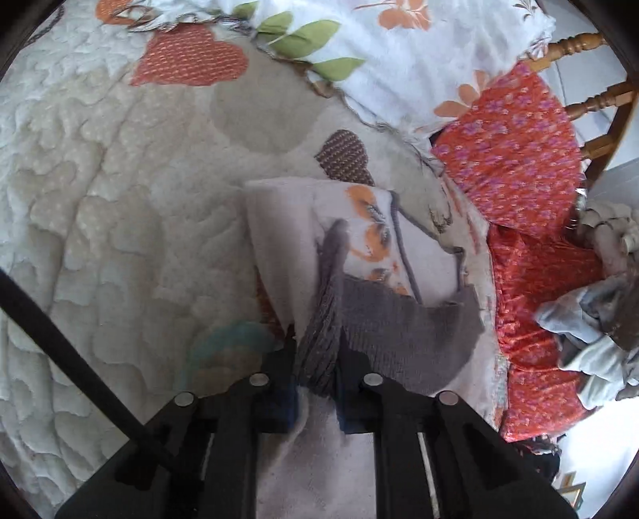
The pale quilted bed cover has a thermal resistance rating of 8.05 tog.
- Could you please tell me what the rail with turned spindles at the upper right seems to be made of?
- Wood
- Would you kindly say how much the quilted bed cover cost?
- I can't tell from the photo.
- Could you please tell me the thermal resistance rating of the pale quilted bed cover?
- The pale quilted bed cover is rated at 8.05 tog.
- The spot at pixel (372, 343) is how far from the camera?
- The spot at pixel (372, 343) is at a depth of 14 cm.
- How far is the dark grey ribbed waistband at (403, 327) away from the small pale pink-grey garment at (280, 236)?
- In the real scene, the dark grey ribbed waistband at (403, 327) and the small pale pink-grey garment at (280, 236) are separated by 11 cm, point to point.
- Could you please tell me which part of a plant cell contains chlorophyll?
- The chloroplasts
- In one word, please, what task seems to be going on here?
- Folding
